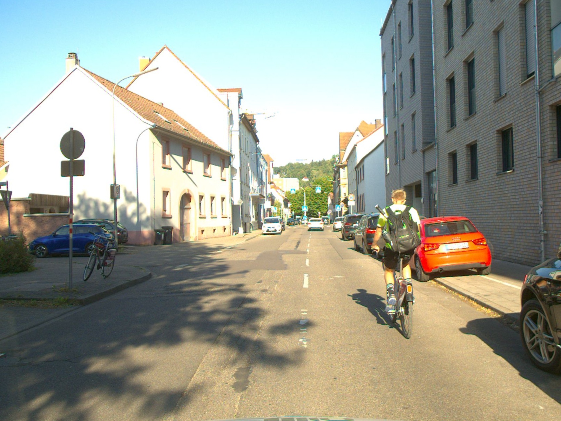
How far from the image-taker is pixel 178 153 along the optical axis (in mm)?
37581

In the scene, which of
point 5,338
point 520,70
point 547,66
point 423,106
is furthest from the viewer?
point 423,106

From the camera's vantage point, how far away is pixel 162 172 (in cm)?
3498

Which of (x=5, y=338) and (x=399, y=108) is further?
(x=399, y=108)

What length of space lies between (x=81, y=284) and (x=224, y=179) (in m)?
33.9

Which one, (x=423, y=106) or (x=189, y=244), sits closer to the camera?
(x=423, y=106)

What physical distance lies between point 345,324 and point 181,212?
31.5 metres

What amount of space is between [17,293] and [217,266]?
24.7ft

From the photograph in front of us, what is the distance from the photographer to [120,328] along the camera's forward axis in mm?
8428

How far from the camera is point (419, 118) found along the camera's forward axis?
28652 millimetres

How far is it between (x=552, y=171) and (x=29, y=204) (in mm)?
25353

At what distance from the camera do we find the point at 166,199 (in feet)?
118

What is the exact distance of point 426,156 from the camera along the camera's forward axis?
27.6m

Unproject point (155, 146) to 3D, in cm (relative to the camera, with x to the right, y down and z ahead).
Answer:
(-751, -366, 3407)

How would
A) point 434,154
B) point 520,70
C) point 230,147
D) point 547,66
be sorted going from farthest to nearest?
point 230,147
point 434,154
point 520,70
point 547,66

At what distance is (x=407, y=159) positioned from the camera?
106ft

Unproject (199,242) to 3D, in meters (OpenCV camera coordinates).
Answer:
(-5.21, 1.99, 36.35)

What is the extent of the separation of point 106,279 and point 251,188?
5197 centimetres

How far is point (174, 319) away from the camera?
897 cm

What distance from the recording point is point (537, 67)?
1374cm

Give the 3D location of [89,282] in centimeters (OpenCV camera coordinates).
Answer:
(-472, 170, 1404)

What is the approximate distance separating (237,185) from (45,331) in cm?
4241

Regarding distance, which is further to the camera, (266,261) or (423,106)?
(423,106)
